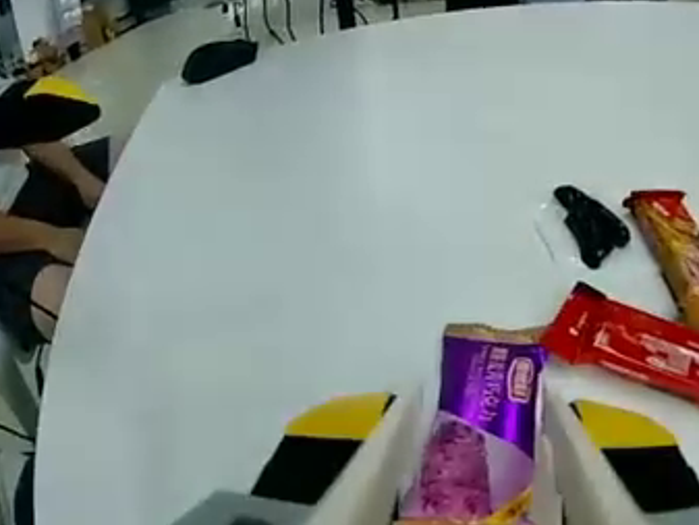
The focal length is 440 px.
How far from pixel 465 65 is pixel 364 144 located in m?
0.16

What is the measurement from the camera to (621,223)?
17.5cm

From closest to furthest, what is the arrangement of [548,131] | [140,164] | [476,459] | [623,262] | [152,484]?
[476,459], [152,484], [623,262], [548,131], [140,164]

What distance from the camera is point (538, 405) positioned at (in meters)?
0.13

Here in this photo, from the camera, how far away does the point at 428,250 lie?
20.7cm

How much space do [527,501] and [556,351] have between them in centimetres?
5.6

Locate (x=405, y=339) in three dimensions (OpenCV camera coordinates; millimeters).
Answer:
(22, 31, 175)

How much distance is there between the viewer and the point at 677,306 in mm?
147

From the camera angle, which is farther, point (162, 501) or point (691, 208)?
point (691, 208)

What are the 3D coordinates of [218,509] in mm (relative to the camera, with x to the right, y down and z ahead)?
(-24, 40, 61)

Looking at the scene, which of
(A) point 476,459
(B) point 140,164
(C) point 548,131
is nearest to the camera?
(A) point 476,459

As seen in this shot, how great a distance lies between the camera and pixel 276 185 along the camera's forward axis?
10.70 inches

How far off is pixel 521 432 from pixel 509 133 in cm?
20.8

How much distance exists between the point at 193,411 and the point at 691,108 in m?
0.39

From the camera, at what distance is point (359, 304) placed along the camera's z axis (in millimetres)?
193

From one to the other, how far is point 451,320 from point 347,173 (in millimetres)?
128

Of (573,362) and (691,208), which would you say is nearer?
(573,362)

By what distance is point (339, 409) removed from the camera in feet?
0.33

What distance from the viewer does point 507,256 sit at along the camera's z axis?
7.58 inches

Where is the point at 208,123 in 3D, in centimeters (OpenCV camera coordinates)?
(-13.3, -11.7, 36.7)

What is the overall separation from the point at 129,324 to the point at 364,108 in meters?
0.23

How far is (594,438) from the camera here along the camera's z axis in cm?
7.6

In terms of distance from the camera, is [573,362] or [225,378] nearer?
[573,362]
